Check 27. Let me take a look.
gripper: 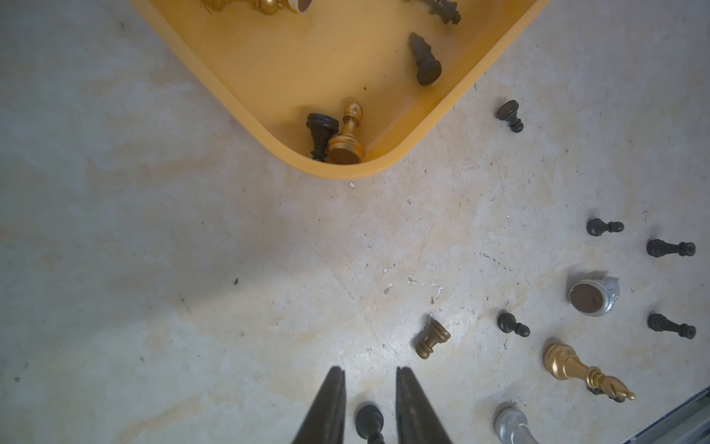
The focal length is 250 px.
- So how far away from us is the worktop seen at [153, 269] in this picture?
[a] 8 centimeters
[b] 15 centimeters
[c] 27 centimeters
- [b] 15 centimeters
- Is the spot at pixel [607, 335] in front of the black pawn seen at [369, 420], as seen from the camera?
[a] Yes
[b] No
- [b] No
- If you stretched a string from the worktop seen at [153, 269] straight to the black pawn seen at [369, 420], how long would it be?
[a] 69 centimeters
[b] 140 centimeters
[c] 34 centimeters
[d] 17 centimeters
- [d] 17 centimeters
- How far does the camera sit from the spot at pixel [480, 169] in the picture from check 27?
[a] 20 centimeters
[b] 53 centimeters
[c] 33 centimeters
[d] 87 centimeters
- [a] 20 centimeters
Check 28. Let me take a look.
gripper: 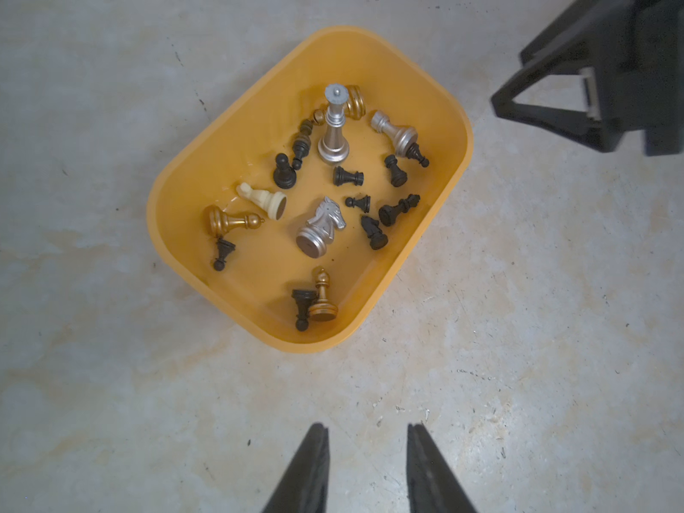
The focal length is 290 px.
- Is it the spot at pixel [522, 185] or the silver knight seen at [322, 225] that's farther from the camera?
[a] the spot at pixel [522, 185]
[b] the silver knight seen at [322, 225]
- [a] the spot at pixel [522, 185]
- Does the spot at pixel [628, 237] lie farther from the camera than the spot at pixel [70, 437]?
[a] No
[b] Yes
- [b] Yes
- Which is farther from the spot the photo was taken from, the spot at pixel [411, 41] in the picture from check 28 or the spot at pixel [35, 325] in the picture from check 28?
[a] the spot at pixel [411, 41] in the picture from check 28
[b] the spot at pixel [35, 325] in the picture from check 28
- [a] the spot at pixel [411, 41] in the picture from check 28
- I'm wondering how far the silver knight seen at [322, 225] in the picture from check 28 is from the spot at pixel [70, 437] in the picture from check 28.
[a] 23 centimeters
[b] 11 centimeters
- [a] 23 centimeters
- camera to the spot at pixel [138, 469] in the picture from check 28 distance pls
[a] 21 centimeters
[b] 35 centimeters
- [a] 21 centimeters
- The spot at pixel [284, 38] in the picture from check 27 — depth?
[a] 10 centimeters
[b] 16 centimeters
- [b] 16 centimeters
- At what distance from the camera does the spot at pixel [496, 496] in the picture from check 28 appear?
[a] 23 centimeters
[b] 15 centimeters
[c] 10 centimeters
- [a] 23 centimeters
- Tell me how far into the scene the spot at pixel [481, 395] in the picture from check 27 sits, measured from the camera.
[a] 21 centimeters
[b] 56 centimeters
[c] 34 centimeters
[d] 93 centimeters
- [a] 21 centimeters
